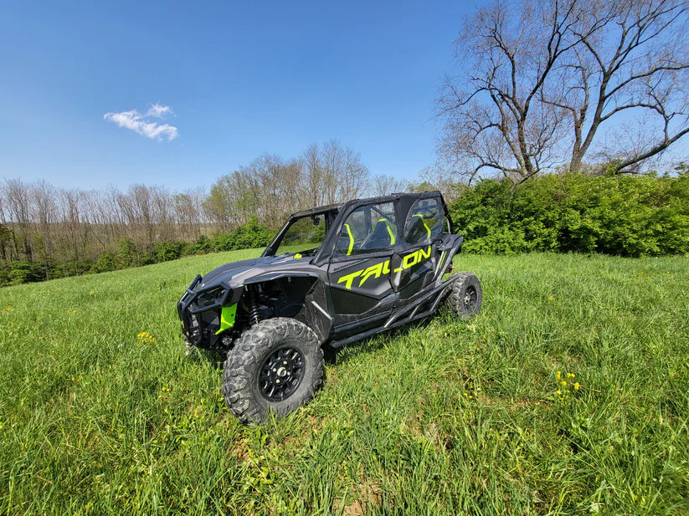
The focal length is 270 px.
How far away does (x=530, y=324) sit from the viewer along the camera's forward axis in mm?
3123

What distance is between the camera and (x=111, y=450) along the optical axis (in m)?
1.76

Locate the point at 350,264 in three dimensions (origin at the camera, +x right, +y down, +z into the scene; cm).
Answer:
(6, 7, 267)

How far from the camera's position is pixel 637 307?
365cm

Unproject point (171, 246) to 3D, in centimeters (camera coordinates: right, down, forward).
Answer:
(-2204, -149, 3378)

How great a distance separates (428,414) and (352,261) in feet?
4.79

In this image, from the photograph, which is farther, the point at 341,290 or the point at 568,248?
the point at 568,248

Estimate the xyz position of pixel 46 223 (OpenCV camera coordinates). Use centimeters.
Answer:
(-3121, -359, 2781)

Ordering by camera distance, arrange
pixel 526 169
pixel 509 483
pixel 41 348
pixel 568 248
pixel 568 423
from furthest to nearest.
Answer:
pixel 526 169
pixel 568 248
pixel 41 348
pixel 568 423
pixel 509 483

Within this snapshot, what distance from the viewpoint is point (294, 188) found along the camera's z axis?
38688 millimetres

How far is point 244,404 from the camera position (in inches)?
78.3

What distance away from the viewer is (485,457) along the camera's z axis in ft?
5.26

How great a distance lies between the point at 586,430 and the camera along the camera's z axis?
1727 mm

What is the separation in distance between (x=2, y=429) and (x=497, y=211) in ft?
42.2

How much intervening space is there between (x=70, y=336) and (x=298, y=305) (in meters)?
3.35

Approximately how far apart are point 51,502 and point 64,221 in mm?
40535

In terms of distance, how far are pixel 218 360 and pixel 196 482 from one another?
59.6 inches

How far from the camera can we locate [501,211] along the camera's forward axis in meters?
10.7

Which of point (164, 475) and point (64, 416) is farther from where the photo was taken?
point (64, 416)

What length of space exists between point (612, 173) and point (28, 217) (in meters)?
45.9

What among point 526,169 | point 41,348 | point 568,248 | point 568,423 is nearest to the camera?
point 568,423

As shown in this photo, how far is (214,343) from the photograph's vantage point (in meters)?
2.48

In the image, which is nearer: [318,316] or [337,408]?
[337,408]
